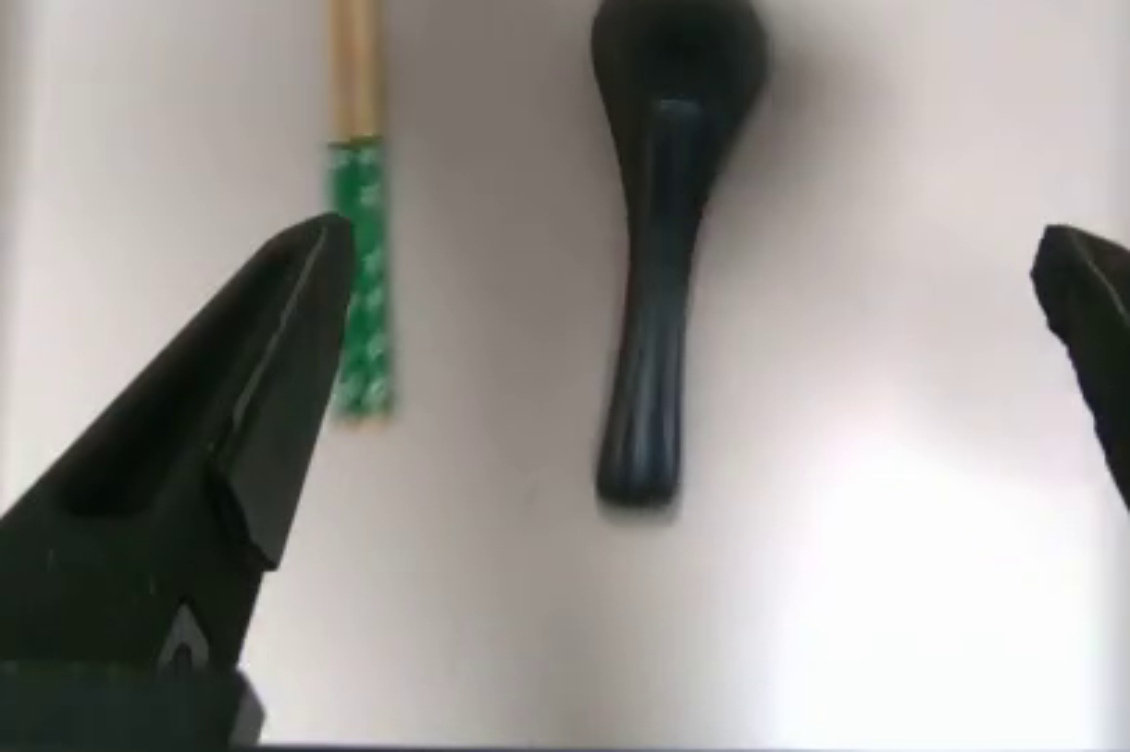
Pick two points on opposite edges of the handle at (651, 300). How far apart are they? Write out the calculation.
Physical span ≈ 10.6 cm
Edge pixels: (636, 507), (667, 100)
Span in pixels = √((667 - 636)² + (507 - 100)²) = 408 px
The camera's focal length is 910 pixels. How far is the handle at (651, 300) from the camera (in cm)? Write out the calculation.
Depth = focal length · physical span / span in pixels = 910 · 10.6 / 408 = 23.6 cm
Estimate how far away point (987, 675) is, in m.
0.246
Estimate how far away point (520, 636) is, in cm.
24.9
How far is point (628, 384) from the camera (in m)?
0.237
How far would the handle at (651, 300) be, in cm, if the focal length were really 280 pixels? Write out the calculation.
Depth = focal length · physical span / span in pixels = 280 · 10.6 / 408 = 7.3 cm
